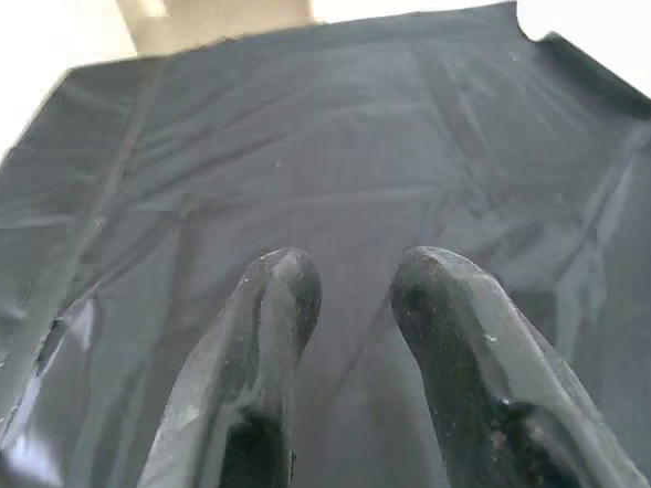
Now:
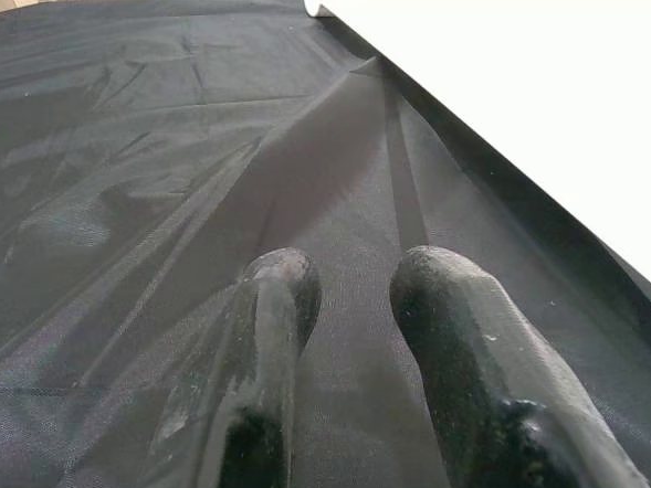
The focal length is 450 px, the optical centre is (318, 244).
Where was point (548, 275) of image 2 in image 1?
out of view
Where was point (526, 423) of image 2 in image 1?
on the gripper
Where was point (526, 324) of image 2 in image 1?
on the gripper
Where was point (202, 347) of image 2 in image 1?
on the gripper
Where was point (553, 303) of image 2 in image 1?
out of view
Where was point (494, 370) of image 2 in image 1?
on the gripper
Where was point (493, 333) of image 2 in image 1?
on the gripper
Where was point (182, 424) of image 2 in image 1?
on the gripper
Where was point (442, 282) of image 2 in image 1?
on the gripper
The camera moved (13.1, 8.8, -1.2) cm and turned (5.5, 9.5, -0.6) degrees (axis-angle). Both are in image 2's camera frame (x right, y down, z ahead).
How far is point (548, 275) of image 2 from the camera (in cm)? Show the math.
In image 1: out of view, so can't triangulate
Estimated depth ≈ 19.8 cm
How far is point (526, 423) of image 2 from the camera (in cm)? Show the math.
In image 1: it moves with the camera, so can't triangulate
Estimated depth ≈ 5.6 cm
